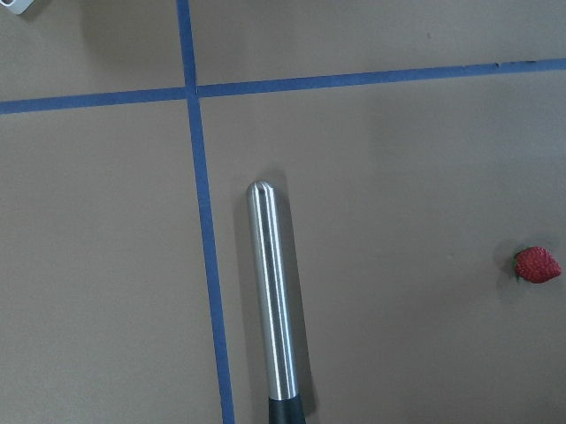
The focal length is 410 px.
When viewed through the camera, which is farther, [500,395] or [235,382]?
[500,395]

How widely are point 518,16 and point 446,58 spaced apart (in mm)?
78

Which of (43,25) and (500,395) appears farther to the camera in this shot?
(500,395)

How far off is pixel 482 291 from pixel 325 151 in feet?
0.603

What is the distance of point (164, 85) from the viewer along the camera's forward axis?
0.332 m

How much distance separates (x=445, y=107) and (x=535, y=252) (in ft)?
0.471

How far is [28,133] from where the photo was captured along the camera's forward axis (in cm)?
32.2

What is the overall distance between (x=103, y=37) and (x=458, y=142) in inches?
12.06

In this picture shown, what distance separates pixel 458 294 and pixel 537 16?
10.06 inches

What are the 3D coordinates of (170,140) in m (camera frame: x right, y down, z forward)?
(-0.091, -0.060, 0.333)

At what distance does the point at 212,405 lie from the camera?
0.338m

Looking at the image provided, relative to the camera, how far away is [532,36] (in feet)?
1.183

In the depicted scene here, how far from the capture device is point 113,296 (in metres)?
0.330

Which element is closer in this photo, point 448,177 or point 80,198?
point 80,198

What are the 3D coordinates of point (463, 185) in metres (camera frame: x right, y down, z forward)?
(0.156, -0.025, 0.356)

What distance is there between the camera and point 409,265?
1.157 ft

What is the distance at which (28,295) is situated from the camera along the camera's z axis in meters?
0.323

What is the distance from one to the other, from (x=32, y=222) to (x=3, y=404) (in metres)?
0.146

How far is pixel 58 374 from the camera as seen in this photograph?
326mm

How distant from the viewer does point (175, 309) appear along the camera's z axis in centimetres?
33.4

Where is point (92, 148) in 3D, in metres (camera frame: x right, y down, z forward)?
(-0.152, -0.052, 0.327)
